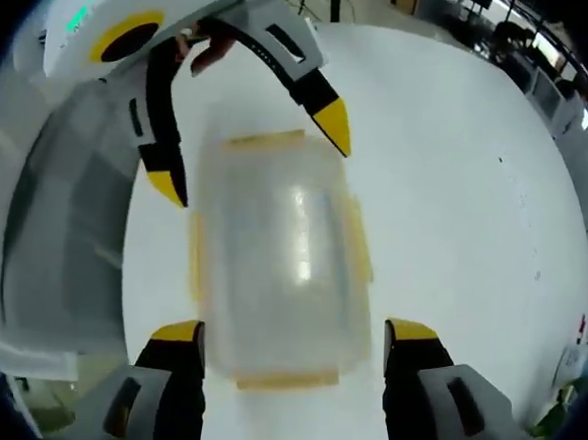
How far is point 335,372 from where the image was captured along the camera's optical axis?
0.163 meters

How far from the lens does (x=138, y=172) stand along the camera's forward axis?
0.826 ft

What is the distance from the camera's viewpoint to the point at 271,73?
0.303m

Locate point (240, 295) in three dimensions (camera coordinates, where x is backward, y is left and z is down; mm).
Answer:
(-193, 51, 73)

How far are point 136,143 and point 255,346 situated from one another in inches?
7.78

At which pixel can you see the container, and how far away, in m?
(278, 255), 0.204 m

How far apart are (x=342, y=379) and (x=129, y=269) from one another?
0.271 meters

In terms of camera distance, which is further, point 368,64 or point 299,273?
point 368,64

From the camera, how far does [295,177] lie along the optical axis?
23.1 cm

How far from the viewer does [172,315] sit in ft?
0.613

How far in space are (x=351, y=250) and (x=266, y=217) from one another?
9.1 centimetres

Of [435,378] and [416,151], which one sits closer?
[435,378]

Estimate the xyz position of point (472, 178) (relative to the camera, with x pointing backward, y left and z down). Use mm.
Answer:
(-222, -252, -58)

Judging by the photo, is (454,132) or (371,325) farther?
(454,132)

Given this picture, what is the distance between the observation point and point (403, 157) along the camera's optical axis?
0.770ft

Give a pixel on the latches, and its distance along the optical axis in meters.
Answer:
(196, 261), 0.206 meters

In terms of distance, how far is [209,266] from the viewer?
204 mm

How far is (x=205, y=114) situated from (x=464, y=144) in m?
0.404

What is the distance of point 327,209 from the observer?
217 millimetres
